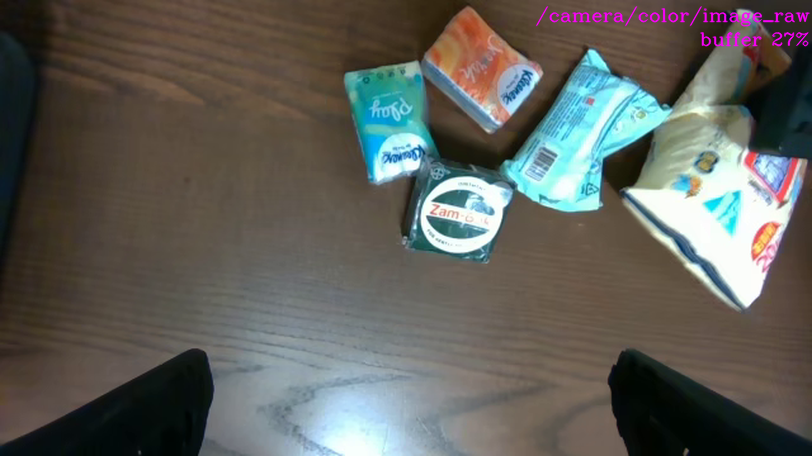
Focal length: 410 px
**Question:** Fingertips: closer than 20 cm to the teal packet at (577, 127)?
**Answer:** no

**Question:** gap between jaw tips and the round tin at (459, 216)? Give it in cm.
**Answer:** around 18.9 cm

